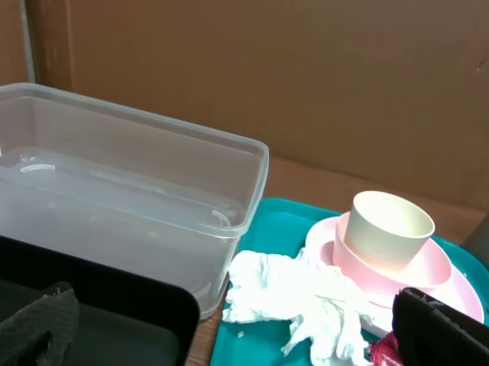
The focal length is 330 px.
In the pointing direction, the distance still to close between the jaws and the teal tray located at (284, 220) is 30.4 cm.
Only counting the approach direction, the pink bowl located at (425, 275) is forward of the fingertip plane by 17.8 cm.
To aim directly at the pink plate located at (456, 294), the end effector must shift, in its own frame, down.
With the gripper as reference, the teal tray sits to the right.
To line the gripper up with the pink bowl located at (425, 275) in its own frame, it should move 18.2 cm right and 14.7 cm down.
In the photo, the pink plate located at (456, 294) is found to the right of the gripper.
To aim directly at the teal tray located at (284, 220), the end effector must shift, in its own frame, down.
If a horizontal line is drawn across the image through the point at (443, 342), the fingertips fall above it.
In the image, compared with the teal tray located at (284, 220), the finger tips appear lower.
